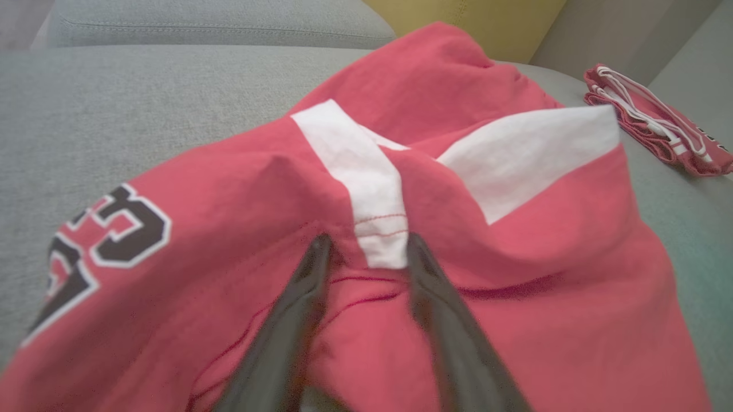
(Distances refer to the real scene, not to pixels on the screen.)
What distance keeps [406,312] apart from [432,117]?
8.1 centimetres

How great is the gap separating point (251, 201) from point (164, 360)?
0.163 feet

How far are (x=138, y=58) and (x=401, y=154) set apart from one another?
230mm

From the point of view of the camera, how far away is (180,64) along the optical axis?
0.203 m

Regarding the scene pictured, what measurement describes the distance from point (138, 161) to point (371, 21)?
1.772ft

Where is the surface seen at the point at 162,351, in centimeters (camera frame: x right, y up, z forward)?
(-5.5, -3.6, 7.4)

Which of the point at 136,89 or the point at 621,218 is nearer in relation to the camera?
the point at 621,218

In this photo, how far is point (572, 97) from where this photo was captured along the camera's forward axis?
360mm

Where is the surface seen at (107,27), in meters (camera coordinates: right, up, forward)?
(-0.323, 0.239, 0.326)

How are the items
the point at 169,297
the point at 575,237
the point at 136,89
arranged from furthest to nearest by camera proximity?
the point at 136,89, the point at 575,237, the point at 169,297

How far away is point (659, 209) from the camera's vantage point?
0.729 feet

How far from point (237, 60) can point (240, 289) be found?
0.710 feet

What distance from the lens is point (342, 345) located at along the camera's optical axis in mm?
85

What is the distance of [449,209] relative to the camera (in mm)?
97

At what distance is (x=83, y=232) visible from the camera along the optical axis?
0.222 ft

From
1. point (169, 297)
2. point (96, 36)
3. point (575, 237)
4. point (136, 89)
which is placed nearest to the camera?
point (169, 297)

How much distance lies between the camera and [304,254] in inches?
3.62

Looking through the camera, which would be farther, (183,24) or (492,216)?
(183,24)

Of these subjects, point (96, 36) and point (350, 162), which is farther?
point (96, 36)

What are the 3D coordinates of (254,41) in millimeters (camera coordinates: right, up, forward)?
(-167, 266, 410)

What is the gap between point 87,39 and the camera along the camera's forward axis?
32.0 cm

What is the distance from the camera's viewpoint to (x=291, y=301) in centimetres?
7.7

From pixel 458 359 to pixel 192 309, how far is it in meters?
0.072
